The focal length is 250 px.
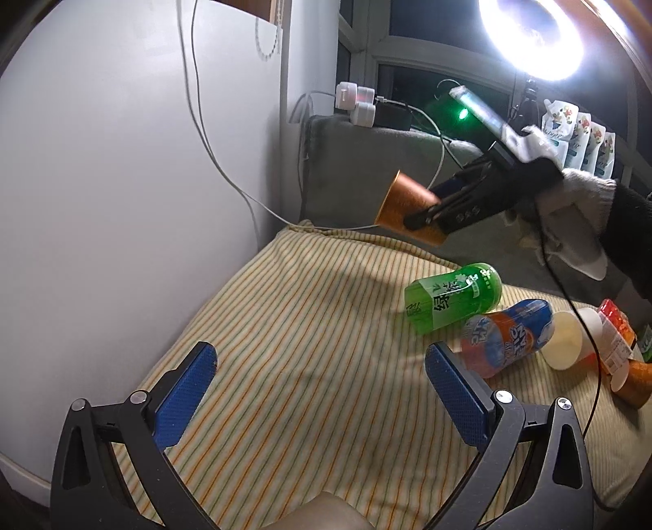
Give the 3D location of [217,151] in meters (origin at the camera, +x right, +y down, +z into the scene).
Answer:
(-0.136, -0.158, 0.283)

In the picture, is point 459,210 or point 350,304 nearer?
point 459,210

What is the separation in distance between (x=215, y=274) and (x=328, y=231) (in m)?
0.21

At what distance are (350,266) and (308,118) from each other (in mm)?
275

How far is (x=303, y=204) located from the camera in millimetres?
464

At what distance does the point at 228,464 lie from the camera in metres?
0.14

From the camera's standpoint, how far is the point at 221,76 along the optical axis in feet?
0.76

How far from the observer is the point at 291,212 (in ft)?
1.60

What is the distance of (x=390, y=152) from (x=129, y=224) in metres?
0.38

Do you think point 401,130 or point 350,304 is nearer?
point 350,304

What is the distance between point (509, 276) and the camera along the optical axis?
1.258 ft

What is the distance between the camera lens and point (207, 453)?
0.14 m

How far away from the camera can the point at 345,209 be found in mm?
441

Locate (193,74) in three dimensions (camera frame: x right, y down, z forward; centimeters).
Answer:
(-14.5, -22.3, 19.1)

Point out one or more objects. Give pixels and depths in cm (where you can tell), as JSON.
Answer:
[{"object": "white wall", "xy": [122, 162], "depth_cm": 16.0}, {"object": "white cup", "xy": [571, 338]}, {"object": "striped cushion", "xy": [285, 367], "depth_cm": 21.7}, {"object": "bright ring lamp", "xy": [532, 35]}, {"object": "orange-blue bottle", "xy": [505, 338], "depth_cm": 17.4}, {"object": "grey backrest", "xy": [366, 171], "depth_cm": 39.3}]

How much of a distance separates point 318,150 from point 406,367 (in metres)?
0.36

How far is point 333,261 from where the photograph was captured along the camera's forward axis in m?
0.36
